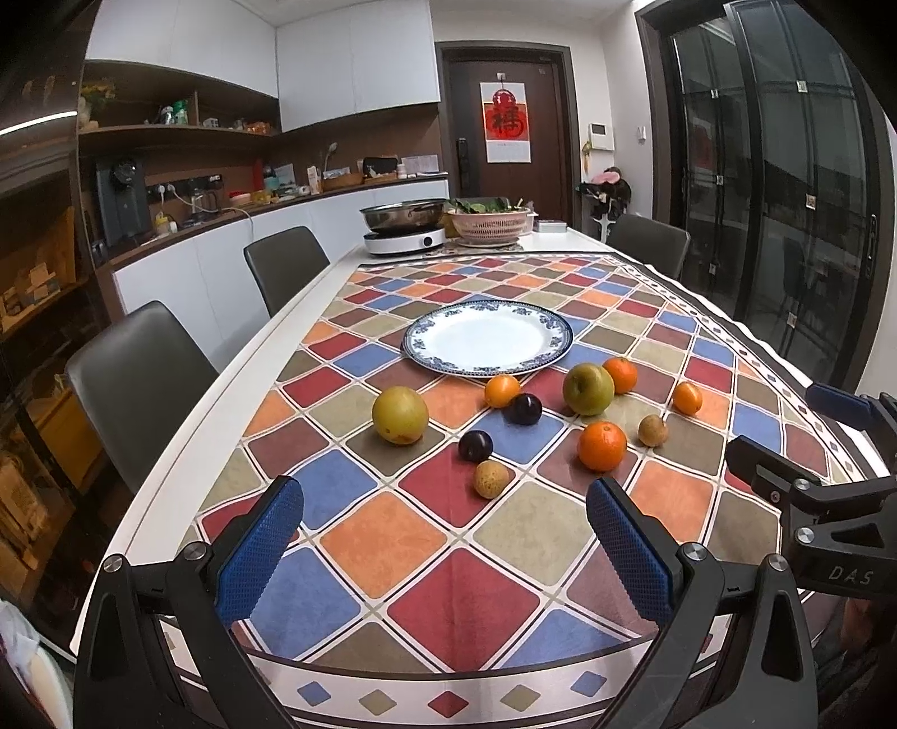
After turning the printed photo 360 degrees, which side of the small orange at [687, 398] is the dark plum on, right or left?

left

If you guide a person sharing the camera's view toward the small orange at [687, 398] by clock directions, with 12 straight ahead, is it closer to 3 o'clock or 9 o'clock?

3 o'clock

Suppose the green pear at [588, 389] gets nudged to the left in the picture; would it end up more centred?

yes

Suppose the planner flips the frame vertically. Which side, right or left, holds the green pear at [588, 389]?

right

